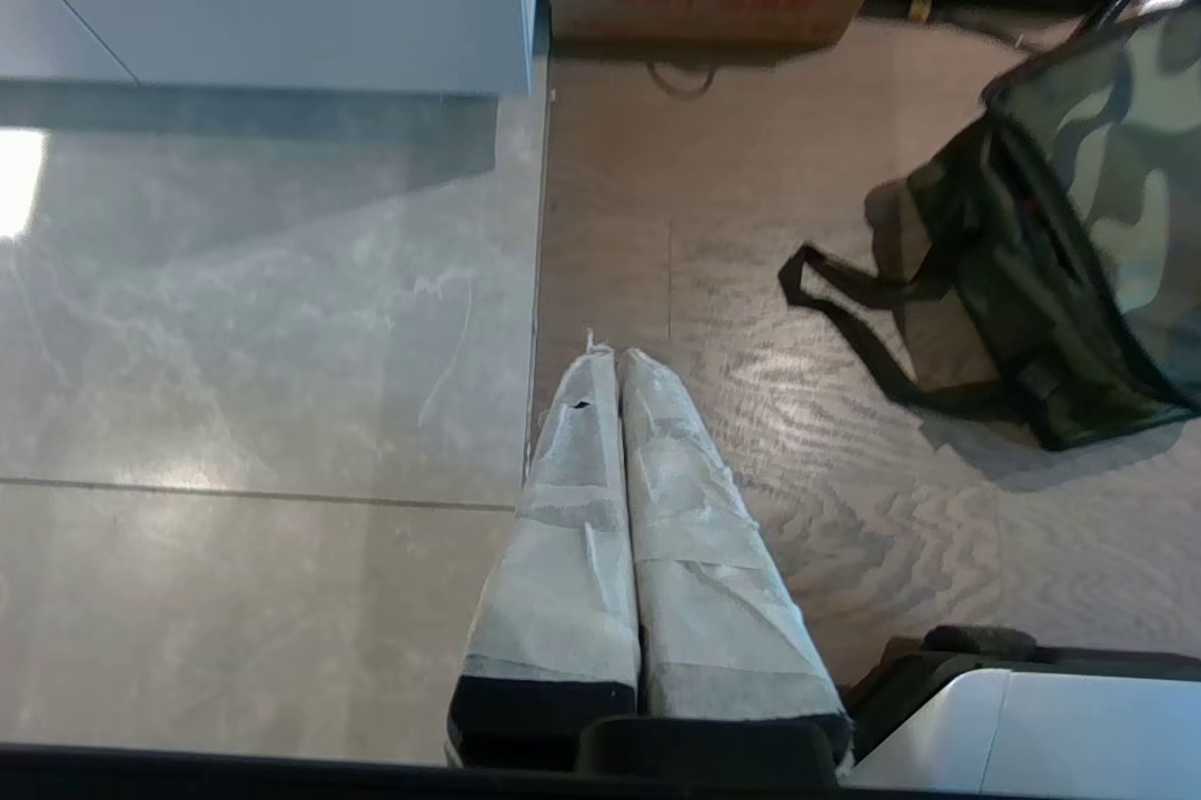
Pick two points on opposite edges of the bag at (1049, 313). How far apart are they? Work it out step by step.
Physical span ≈ 30.5 cm
Edges: (1000, 78), (1077, 445)
Span in pixels = sqrt((1077 - 1000)^2 + (445 - 78)^2) = 375 px
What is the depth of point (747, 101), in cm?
70.7
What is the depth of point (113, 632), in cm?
61.0
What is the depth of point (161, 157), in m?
0.696
